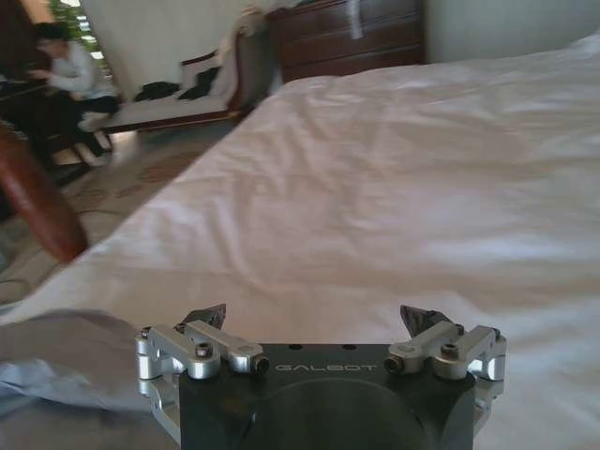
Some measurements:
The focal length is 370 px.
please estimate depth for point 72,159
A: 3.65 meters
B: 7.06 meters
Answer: A: 3.65 meters
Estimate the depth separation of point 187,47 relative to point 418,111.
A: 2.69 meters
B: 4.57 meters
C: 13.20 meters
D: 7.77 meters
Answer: A: 2.69 meters
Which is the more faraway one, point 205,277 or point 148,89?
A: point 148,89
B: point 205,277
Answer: A: point 148,89
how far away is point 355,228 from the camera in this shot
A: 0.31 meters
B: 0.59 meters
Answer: B: 0.59 meters
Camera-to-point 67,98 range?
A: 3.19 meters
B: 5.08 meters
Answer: A: 3.19 meters
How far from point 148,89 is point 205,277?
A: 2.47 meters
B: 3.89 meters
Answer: B: 3.89 meters
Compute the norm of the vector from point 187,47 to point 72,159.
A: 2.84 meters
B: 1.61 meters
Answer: B: 1.61 meters
